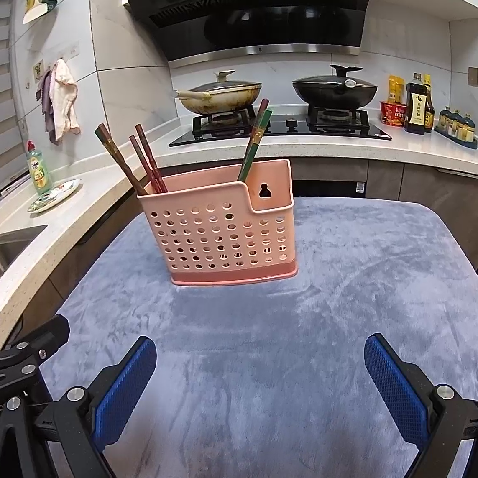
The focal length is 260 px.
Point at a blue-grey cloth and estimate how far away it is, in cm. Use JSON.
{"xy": [260, 420], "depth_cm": 21.2}
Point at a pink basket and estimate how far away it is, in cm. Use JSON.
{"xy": [221, 230], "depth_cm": 30.3}
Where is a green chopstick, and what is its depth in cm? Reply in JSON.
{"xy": [267, 113], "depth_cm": 21.9}
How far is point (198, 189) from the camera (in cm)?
26.6
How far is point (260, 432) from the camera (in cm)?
20.3
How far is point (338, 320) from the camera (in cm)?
28.8
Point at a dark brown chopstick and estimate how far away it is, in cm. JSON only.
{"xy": [102, 134], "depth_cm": 22.1}
